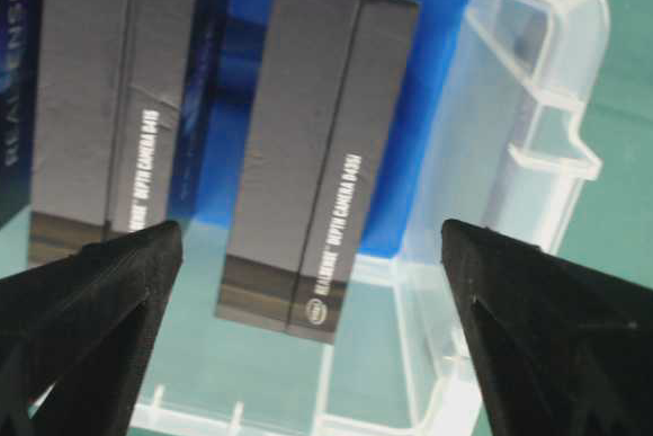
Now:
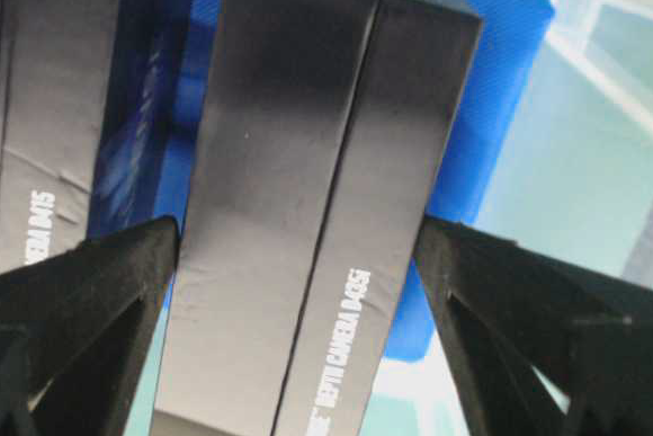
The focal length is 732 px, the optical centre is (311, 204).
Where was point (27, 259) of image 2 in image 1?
[141, 154]
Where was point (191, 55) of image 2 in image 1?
[228, 39]
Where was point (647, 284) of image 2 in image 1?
[501, 144]
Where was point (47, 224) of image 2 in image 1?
[153, 130]
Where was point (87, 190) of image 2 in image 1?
[177, 109]
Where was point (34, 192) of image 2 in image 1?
[145, 110]
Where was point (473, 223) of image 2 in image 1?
[425, 147]
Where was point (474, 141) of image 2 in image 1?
[422, 89]
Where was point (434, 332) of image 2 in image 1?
[404, 231]
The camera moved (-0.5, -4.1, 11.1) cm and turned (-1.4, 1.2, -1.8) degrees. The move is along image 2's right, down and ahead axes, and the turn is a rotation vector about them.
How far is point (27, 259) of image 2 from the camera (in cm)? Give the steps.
Match in image 1: (141, 154)
Lens distortion: small
Without the rotation = (141, 154) rotated by (1.4, -1.2, 1.8) degrees = (126, 130)
Shift in y = 130 − 259 = -129 px
Pixels from centre = 130 − 204 = -74 px
Depth = (focal length × move down − pixels from centre × move ahead) / shift = (732 × (-4.1) − (-74) × 11.1) / (-129) = (-3001.2 − (-821.4)) / (-129) = -2179.8 / (-129) = 16.9 cm
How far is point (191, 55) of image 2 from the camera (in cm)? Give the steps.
Match in image 1: (228, 39)
Lens distortion: small
Without the rotation = (228, 39) rotated by (1.4, -1.2, 1.8) degrees = (217, 17)
Shift in y = 17 − 55 = -38 px
Pixels from centre = 17 − 204 = -187 px
Depth = (focal length × move down − pixels from centre × move ahead) / shift = (732 × (-4.1) − (-187) × 11.1) / (-38) = (-3001.2 − (-2075.7)) / (-38) = -925.5 / (-38) = 24.4 cm
